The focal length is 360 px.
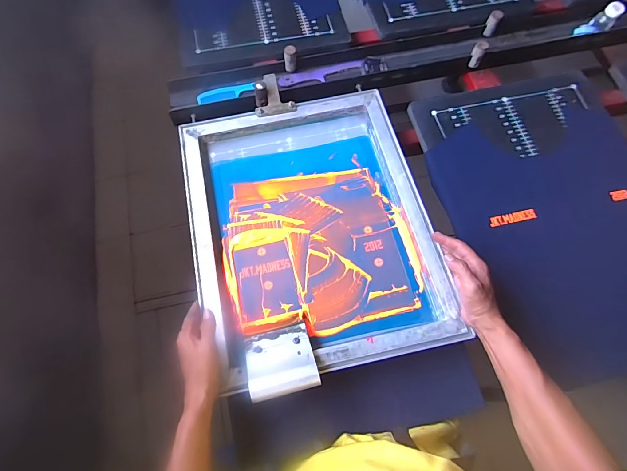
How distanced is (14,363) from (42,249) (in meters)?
0.384

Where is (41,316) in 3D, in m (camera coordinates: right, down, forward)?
(-0.960, 0.286, 1.204)

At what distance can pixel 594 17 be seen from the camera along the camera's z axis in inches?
32.38

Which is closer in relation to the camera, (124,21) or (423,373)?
(423,373)

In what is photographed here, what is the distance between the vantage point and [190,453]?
440 millimetres

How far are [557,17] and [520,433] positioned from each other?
35.24 inches

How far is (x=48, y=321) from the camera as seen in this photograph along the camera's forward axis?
1.216 m

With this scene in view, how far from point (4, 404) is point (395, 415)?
1156mm

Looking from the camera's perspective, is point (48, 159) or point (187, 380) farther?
point (48, 159)

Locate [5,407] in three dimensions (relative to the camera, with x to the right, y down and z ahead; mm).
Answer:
(-931, 520, 1022)

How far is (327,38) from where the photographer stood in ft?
2.690

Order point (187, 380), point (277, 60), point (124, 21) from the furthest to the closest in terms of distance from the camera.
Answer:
point (124, 21), point (277, 60), point (187, 380)

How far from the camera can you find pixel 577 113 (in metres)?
0.774

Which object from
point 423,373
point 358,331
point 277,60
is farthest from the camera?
point 277,60

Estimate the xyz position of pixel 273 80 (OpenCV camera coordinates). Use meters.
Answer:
(-0.083, -0.318, 0.725)

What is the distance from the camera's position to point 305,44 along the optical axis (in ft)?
2.681

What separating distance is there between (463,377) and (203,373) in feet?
1.379

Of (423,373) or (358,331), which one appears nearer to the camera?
(358,331)

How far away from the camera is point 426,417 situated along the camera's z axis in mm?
637

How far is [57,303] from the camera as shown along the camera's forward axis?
126.7 centimetres

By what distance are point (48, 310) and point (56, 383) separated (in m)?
0.256

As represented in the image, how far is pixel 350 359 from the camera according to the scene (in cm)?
54.8

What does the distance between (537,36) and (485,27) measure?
0.157 metres
